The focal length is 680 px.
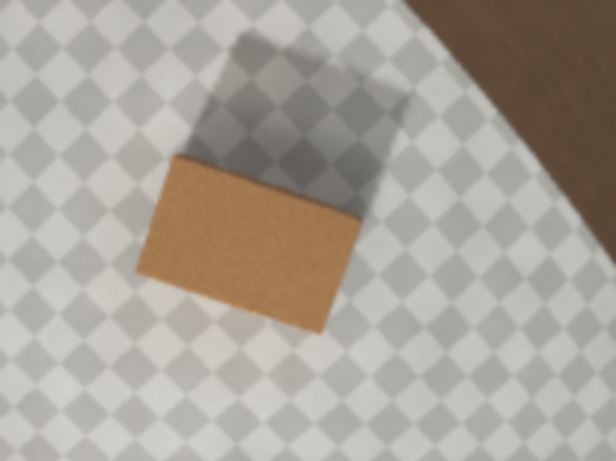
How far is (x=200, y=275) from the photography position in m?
0.343

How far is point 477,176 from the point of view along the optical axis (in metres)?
0.401

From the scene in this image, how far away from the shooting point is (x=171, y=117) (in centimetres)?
38.0

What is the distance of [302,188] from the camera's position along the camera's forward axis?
392mm

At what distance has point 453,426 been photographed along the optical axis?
0.420 m

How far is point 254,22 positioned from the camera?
378mm

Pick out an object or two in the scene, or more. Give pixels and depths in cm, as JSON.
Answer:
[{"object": "box", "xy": [248, 242], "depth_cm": 34.3}]

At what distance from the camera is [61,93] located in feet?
1.221

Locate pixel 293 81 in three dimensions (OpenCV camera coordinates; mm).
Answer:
(-8, -85, 384)

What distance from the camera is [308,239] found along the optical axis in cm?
34.5

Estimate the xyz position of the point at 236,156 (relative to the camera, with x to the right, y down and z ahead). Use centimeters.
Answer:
(-4.1, -4.3, 38.7)
